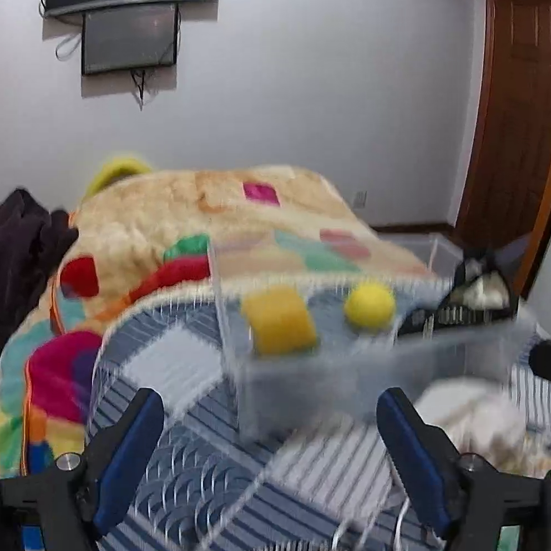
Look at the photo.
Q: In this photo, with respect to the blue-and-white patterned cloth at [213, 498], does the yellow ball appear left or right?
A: right
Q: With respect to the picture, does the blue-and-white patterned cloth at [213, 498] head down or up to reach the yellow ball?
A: up
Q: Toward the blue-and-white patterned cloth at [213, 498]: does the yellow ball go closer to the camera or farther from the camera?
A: closer
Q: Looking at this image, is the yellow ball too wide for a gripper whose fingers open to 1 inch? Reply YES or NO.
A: YES
